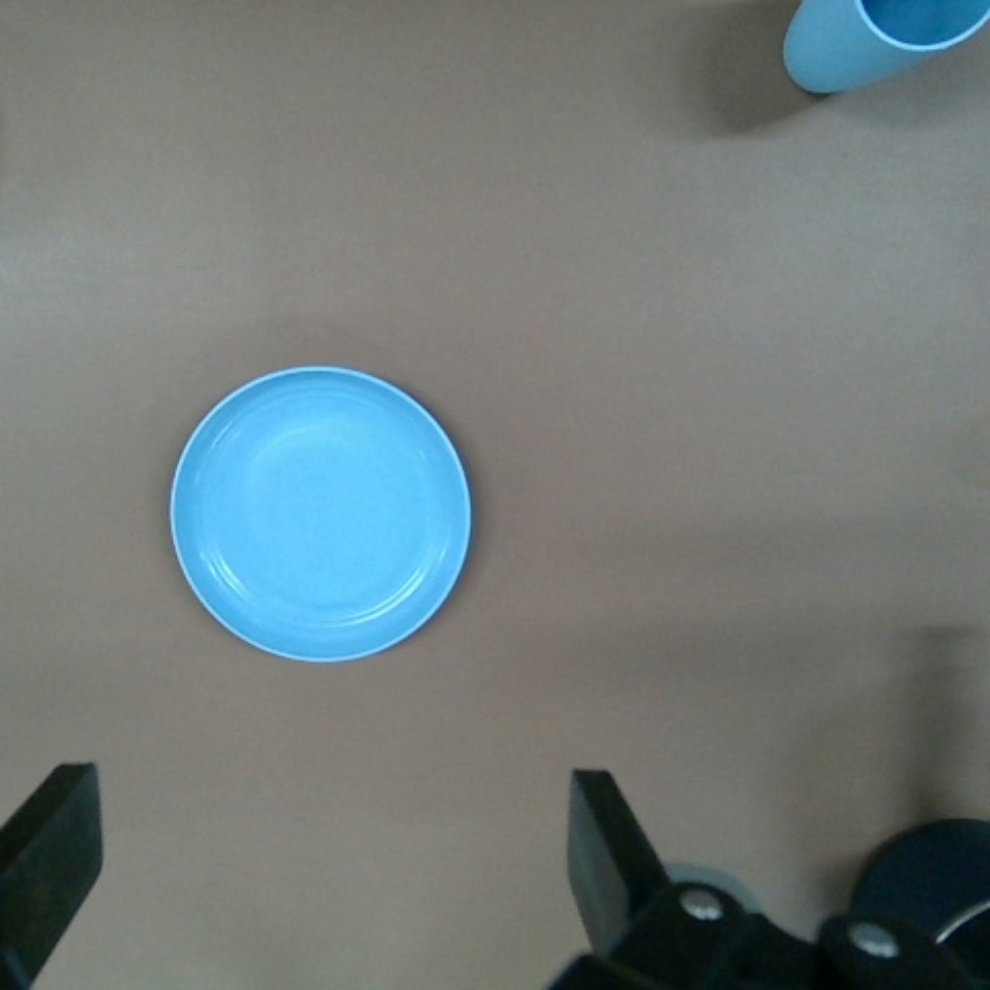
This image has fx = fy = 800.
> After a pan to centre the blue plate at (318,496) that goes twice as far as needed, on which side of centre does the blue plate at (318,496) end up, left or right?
Right.
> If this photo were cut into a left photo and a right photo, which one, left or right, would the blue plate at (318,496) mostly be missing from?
Right.
